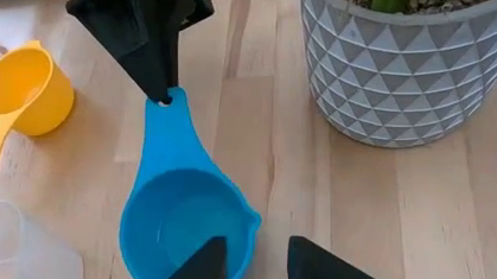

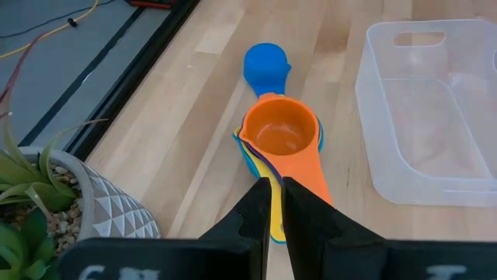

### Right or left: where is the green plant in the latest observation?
left

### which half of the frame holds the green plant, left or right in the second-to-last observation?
right

